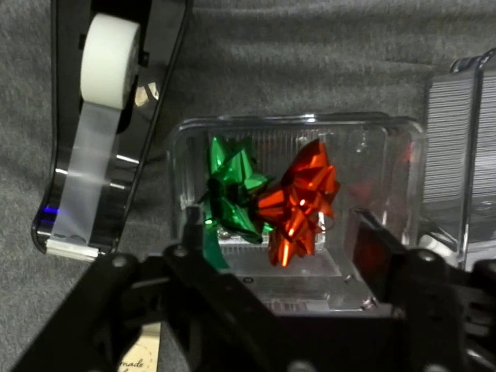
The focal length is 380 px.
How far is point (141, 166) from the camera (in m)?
0.204
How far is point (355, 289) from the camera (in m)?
0.208
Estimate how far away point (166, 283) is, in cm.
11.4
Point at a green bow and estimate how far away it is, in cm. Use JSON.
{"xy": [234, 182], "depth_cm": 18.5}
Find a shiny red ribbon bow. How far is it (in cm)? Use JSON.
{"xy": [292, 204], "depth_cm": 18.4}
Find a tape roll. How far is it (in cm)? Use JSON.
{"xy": [108, 71], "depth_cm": 17.6}
